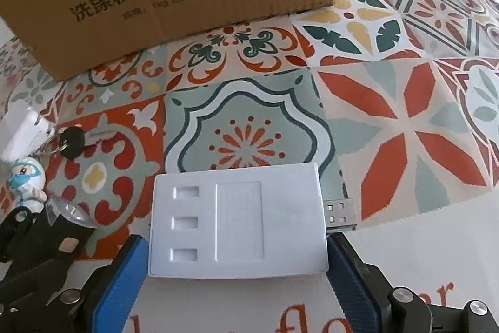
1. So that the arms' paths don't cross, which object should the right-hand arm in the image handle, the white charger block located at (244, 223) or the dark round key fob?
the white charger block
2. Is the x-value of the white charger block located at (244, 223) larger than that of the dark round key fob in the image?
yes
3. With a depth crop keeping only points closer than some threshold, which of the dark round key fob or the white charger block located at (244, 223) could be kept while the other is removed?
the white charger block
